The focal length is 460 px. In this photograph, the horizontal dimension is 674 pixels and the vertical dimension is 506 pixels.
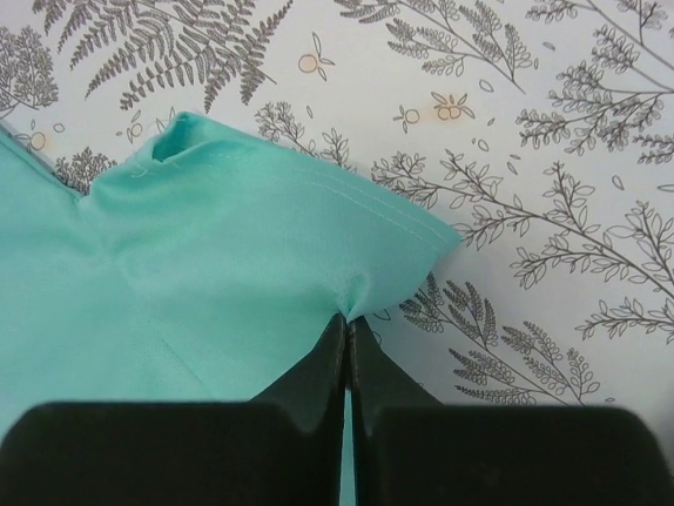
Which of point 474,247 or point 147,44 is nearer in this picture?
point 474,247

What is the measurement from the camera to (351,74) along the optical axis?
0.637 feet

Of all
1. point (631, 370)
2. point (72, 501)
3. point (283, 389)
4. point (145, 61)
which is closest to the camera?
point (72, 501)

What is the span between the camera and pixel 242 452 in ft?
0.103

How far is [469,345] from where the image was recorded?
17.2 centimetres

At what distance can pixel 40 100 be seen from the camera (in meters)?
0.236

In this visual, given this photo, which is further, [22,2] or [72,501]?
[22,2]

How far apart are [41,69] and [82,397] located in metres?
0.164

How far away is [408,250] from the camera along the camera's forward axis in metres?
0.171

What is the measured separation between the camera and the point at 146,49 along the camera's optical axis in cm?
22.2

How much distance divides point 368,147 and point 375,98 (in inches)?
0.82

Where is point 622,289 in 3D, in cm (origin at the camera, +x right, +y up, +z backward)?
(10.2, -1.3, -16.0)

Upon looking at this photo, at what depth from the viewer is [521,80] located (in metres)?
0.176

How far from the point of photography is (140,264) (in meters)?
0.198

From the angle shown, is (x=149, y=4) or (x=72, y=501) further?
(x=149, y=4)

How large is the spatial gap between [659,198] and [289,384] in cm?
15.0

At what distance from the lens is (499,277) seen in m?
0.172

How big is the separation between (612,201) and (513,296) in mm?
49

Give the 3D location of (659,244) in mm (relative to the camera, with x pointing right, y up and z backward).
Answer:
(114, 3, -158)

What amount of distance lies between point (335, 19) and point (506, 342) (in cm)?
15.0

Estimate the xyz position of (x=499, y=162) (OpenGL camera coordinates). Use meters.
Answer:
(0.062, 0.035, -0.175)

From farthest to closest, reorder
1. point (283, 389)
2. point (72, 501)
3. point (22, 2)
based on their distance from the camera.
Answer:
point (22, 2)
point (283, 389)
point (72, 501)

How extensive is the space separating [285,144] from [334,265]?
6.3 centimetres
